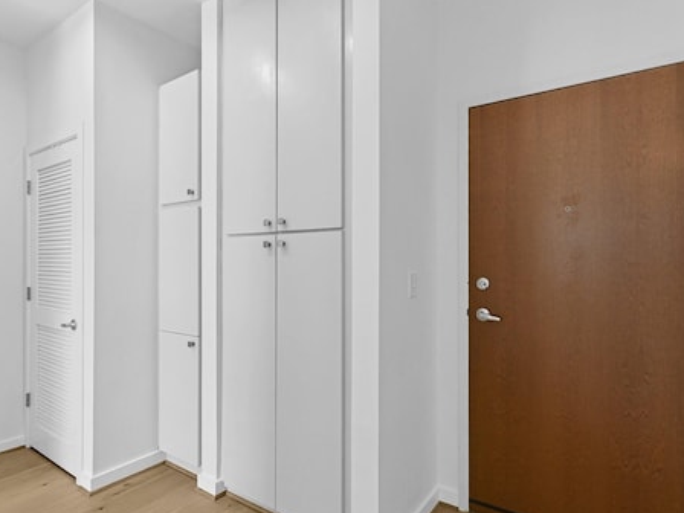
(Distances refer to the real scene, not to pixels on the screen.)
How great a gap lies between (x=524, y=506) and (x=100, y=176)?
2.65m

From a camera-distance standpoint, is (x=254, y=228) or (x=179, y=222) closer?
(x=254, y=228)

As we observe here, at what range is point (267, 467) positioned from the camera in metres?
2.06

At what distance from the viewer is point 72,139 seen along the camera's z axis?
2457 mm

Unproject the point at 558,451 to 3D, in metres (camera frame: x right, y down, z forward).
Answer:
(0.93, 0.84, 1.97)

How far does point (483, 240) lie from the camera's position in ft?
7.04

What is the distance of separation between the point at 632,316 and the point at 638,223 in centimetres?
37

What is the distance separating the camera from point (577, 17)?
1.92 metres

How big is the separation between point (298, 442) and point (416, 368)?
0.62 m

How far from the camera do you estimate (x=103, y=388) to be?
2.34 metres

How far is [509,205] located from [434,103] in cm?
64

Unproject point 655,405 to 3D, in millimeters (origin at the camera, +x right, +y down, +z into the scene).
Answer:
(1201, 572, 1766)

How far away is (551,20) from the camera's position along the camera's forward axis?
1.98 m

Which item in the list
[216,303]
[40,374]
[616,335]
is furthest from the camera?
[40,374]

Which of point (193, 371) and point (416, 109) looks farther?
point (193, 371)

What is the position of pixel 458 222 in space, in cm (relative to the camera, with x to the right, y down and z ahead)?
(57, -17, 221)

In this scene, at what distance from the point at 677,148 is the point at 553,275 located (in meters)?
0.64

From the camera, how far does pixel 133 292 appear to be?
2.52m

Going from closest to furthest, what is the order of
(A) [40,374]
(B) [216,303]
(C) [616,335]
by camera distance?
(C) [616,335] → (B) [216,303] → (A) [40,374]

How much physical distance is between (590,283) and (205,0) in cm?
234

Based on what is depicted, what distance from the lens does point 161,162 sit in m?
2.63

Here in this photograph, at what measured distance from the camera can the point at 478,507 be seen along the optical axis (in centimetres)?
214

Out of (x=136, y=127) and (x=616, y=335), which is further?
(x=136, y=127)
